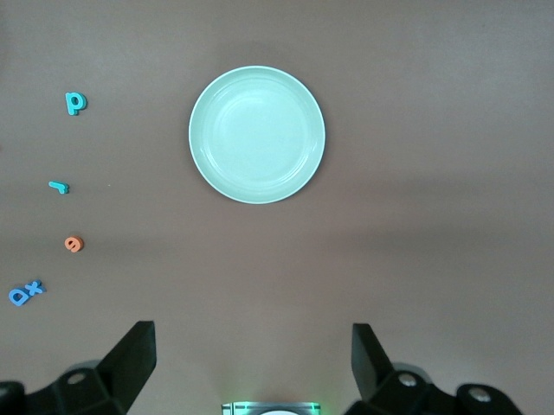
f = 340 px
The camera sees the surface at (84, 149) at a depth of 52 cm.
The surface at (215, 359) lies at roughly 63 cm from the camera.
Of the surface at (299, 341) and the surface at (196, 164), the one nearer the lens is the surface at (196, 164).
From where the picture was taken, the surface at (85, 95) is about 50 cm away.
From the lens, the surface at (69, 356) is about 63 cm away.
